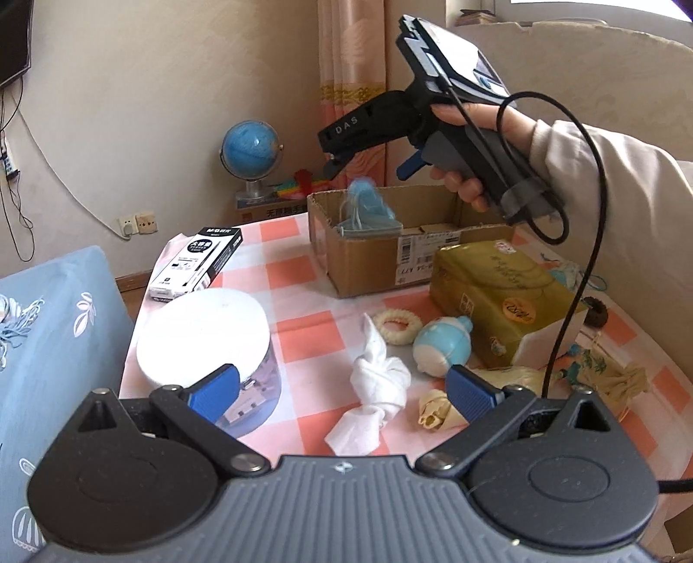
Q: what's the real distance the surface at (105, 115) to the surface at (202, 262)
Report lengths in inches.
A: 42.2 in
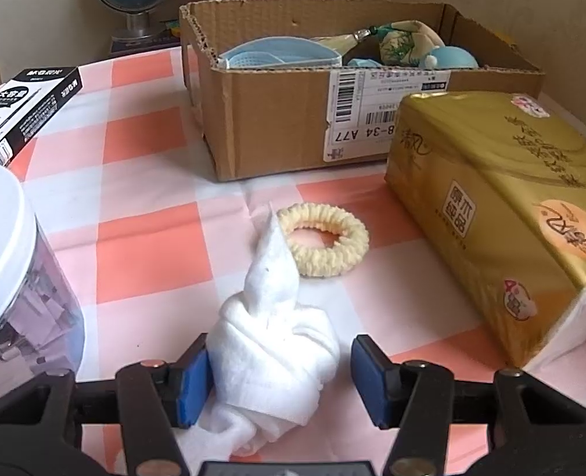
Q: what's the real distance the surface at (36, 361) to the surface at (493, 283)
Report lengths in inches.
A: 7.1 in
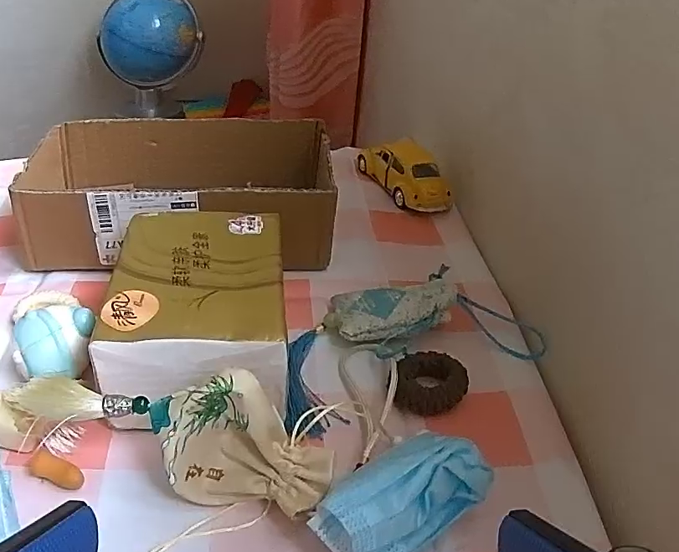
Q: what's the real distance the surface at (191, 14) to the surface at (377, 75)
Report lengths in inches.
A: 19.1 in
